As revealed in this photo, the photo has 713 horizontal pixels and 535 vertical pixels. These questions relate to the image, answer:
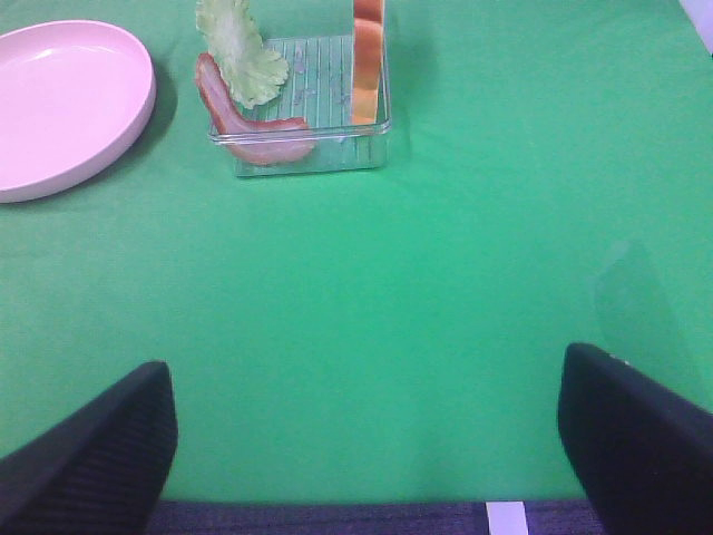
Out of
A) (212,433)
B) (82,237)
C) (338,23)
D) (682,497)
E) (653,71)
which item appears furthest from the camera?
(338,23)

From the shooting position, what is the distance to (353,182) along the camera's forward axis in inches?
16.76

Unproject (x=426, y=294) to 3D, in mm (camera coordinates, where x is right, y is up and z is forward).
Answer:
(46, -31, 366)

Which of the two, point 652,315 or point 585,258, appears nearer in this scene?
point 652,315

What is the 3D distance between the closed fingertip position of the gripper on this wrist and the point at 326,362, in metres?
0.229

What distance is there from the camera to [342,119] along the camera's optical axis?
0.463 m

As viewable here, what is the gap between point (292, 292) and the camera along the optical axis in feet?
1.230

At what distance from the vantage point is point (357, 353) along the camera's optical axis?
0.347 metres

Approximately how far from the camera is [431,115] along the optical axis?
459mm

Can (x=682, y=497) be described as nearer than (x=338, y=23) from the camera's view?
Yes

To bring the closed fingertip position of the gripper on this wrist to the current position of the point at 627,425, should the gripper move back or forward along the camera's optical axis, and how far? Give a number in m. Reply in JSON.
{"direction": "back", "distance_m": 0.027}

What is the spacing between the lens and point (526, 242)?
0.383 m

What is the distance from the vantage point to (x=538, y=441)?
0.310 m

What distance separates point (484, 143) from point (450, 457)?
0.241 metres

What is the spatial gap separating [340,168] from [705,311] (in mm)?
261

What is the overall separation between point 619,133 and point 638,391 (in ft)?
1.271

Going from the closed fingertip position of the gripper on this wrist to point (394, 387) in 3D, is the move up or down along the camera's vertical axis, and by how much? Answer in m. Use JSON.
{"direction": "down", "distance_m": 0.052}

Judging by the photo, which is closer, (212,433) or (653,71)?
(212,433)

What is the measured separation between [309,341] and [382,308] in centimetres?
5.2

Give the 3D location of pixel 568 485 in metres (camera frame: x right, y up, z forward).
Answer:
(0.112, -0.125, 0.296)

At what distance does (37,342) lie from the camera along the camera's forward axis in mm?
369

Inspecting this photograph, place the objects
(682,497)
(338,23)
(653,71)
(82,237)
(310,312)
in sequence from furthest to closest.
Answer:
(338,23), (653,71), (82,237), (310,312), (682,497)

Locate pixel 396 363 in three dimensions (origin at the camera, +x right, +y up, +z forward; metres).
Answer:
(0.024, -0.071, 0.341)

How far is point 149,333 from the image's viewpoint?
36.6cm

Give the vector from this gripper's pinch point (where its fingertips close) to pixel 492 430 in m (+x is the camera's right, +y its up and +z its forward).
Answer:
(0.076, -0.072, 0.195)

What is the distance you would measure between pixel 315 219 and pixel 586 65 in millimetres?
272

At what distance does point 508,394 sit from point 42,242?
34.4cm
